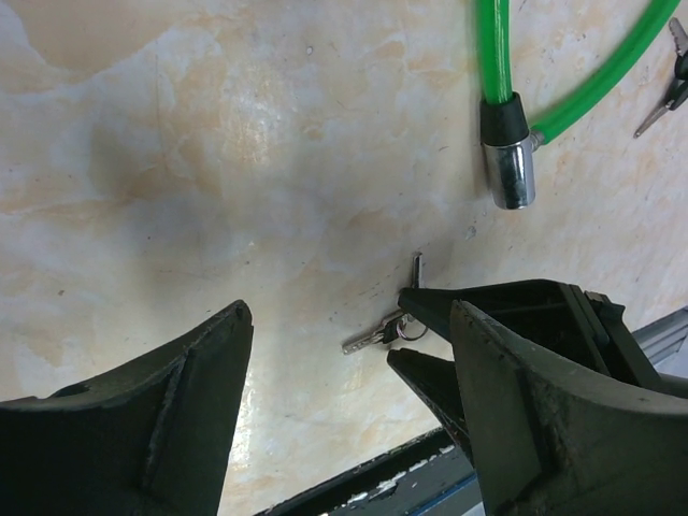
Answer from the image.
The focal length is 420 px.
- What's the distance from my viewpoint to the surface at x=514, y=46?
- 7.9 inches
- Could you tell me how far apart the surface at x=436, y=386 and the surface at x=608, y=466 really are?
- 6.4 inches
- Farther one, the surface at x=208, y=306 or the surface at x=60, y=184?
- the surface at x=208, y=306
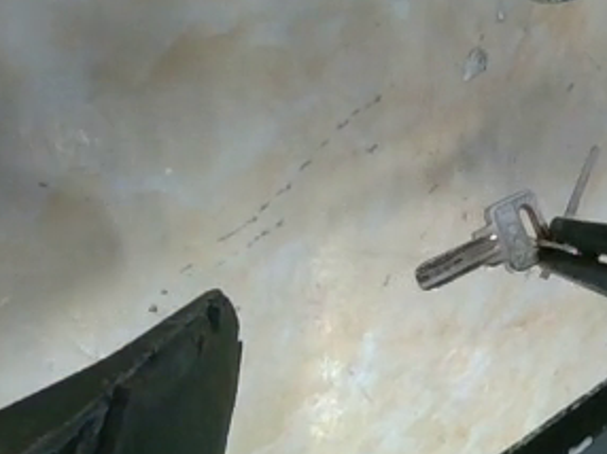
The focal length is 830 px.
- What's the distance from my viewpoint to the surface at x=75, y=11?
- 5.4 inches
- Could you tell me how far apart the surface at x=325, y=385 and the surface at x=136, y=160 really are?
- 3.7 inches
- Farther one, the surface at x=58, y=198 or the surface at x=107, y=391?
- the surface at x=58, y=198
